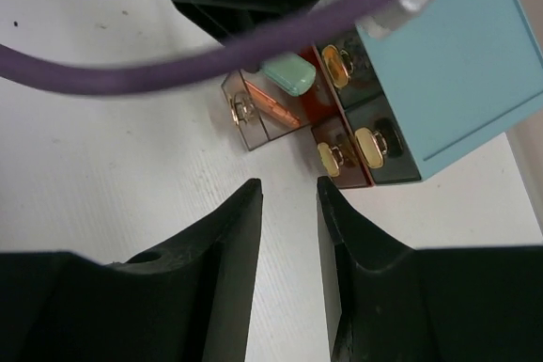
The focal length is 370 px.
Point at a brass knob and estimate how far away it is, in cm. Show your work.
Pixel: (339, 66)
Opposite edges: (331, 45), (346, 84)
Apparent size = sqrt((346 - 331)^2 + (84 - 45)^2) = 42 px
Actual size: about 3.7 cm
Distance from the camera = focal length * actual size / apparent size = 370 * 3.7 / 42 = 32.6 cm
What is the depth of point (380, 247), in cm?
8.0
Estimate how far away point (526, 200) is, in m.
0.579
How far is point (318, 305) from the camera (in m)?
0.407
